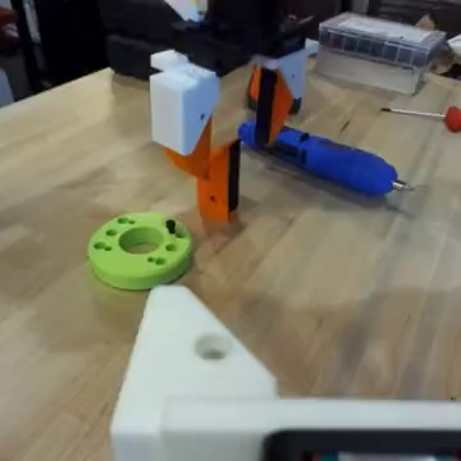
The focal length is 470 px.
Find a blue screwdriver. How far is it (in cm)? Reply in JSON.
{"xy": [346, 165], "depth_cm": 51.9}
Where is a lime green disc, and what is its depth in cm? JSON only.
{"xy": [141, 245], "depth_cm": 43.2}
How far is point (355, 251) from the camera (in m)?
0.454
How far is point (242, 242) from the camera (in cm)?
45.1
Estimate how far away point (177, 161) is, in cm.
39.3
